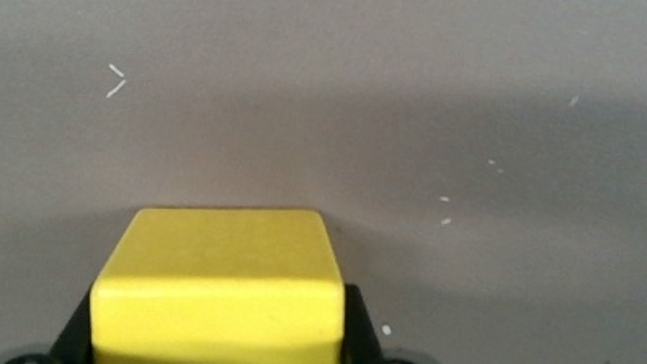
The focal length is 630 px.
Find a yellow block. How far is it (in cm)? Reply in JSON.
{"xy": [219, 302], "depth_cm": 12.8}
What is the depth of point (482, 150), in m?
0.17
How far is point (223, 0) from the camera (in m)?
0.16
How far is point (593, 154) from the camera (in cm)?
16.6
